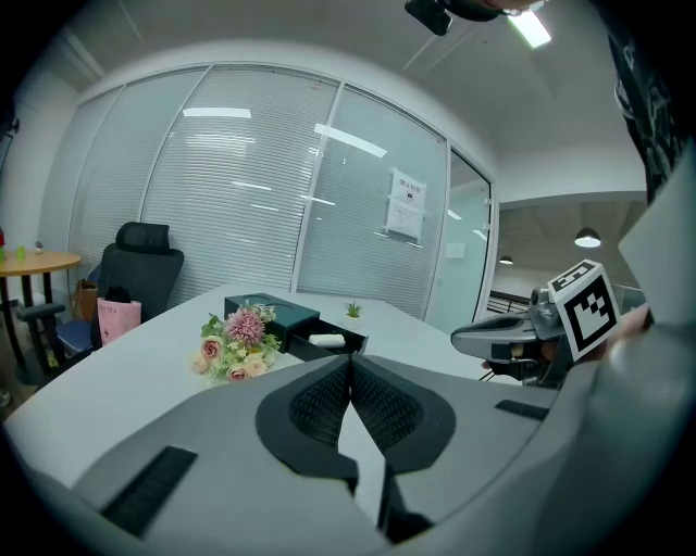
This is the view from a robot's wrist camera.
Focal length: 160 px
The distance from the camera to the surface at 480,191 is 64in.
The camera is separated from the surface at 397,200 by 44in.
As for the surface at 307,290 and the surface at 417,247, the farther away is the surface at 417,247.
